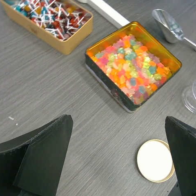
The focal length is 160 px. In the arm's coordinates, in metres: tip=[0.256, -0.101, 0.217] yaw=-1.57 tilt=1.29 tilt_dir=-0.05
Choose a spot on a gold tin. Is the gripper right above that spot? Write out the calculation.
Gold tin: pixel (66, 45)
Going straight down, the gripper lands at: (104, 145)
Gap right in the image ≈ -0.096 m
Gap up in the image ≈ 0.212 m
Image right, in the arm's axes = (cos(yaw), sin(yaw)) = (cos(-1.57), sin(-1.57)) = (0.001, -1.000)
Image up, in the arm's axes = (-sin(yaw), cos(yaw)) = (1.000, 0.001)
Move = gap right × image right + gap up × image up = -0.096 × (0.001, -1.000) + 0.212 × (1.000, 0.001) = (0.212, 0.096) m
Target = tip + move = (0.256, -0.101) + (0.212, 0.096) = (0.468, -0.005) m
Distance to move = √(0.212² + 0.096²) = 0.233 m
Lined up (within 0.02 m)? 0.233 ≥ 0.02, so no
